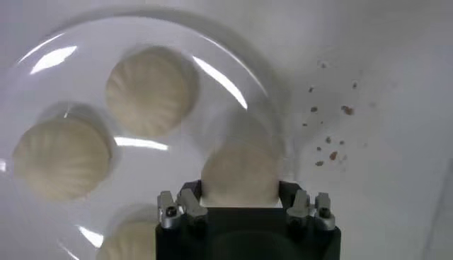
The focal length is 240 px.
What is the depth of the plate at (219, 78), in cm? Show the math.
Actual span ≈ 20.0 cm
Edge pixels: (56, 33), (155, 206)
Span in pixels = √((155 - 56)² + (206 - 33)²) = 199 px
Distance = focal length · actual span / span in pixels = 240 · 20.0 / 199 = 24.1 cm
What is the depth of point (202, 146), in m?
0.261
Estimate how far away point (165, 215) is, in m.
0.147
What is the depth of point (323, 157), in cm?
28.2
